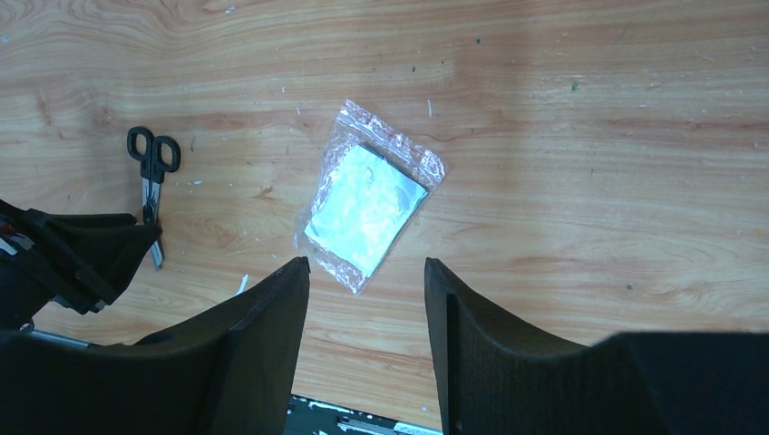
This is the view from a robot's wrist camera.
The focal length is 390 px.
- the plastic bag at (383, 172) sideways correction (centimeters; count left as positive): -0.7
- jaw tips to the plastic bag forward along the gripper's axis (centimeters): 13.1
